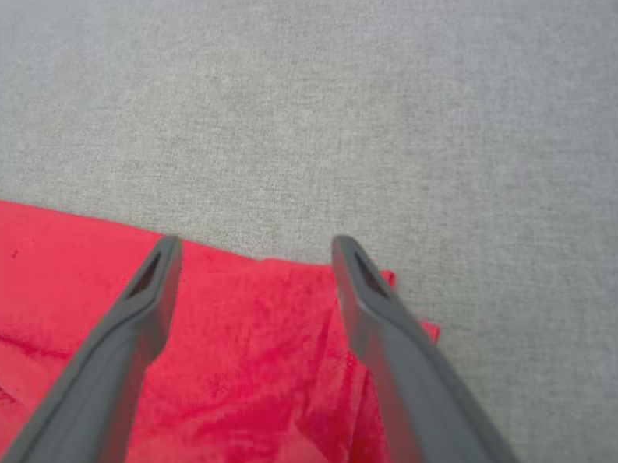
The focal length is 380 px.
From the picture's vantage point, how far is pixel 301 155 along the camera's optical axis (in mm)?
224

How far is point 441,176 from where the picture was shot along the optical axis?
21.0cm

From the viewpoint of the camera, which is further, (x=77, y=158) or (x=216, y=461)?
(x=77, y=158)

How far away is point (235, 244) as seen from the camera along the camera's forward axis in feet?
0.681

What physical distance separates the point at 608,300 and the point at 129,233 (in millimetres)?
239

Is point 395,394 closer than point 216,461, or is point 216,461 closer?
point 395,394

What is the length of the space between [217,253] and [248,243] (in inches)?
0.69

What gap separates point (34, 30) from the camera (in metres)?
0.324

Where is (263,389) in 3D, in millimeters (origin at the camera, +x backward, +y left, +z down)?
(-172, 21, 72)

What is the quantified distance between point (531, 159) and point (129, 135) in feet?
0.790

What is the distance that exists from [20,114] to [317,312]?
0.287m

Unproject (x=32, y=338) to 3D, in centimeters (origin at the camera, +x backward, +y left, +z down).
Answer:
(-19.1, 15.4, 6.0)

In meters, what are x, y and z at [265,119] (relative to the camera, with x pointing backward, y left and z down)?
(-0.237, 0.028, -0.071)

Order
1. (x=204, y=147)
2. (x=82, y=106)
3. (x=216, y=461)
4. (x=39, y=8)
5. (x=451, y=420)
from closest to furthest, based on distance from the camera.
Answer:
(x=451, y=420) → (x=216, y=461) → (x=204, y=147) → (x=82, y=106) → (x=39, y=8)

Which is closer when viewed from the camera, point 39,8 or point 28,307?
point 28,307

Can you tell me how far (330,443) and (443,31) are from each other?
0.803ft

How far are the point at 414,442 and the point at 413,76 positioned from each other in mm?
220

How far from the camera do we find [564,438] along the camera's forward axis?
16.8cm

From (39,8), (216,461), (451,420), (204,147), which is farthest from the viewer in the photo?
(39,8)

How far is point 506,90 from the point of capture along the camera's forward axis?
227 millimetres

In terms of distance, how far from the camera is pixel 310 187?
21.5 cm

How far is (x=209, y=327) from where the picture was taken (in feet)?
0.602

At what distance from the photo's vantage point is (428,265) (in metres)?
0.194
